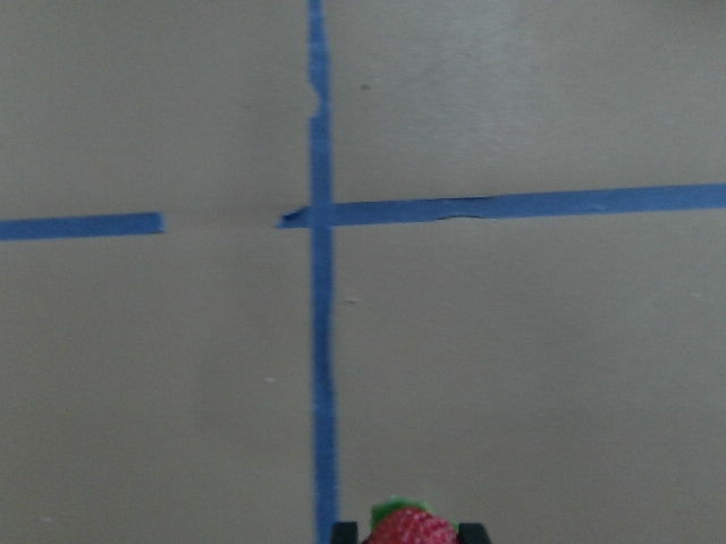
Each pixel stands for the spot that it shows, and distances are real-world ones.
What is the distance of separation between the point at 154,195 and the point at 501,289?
6.14 inches

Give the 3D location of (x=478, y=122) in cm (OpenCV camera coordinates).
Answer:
(4.8, -6.2, 22.1)

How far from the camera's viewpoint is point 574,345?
0.662 feet

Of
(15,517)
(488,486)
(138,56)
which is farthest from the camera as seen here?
(138,56)

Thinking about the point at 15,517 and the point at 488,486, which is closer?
the point at 488,486

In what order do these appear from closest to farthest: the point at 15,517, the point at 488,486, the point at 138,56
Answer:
the point at 488,486 → the point at 15,517 → the point at 138,56

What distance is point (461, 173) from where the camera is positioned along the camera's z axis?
21.9cm

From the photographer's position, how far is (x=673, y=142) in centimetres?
21.0

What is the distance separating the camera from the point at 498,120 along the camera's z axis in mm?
220

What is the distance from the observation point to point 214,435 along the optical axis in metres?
0.213

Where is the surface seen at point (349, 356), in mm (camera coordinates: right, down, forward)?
(-6, 35, 212)

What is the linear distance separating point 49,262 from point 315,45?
15.5 cm

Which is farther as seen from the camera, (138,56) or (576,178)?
(138,56)

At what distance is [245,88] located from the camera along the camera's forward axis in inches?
9.35

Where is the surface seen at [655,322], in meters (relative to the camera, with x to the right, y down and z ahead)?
(0.111, 0.020, 0.199)

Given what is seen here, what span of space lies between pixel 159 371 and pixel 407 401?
0.344ft

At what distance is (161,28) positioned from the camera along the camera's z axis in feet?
0.816

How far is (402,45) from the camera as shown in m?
0.232

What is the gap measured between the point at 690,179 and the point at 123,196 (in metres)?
0.239

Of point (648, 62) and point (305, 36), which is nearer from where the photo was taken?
point (648, 62)

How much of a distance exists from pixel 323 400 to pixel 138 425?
0.259 feet

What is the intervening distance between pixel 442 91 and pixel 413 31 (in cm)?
3.2

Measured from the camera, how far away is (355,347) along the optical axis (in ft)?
0.696
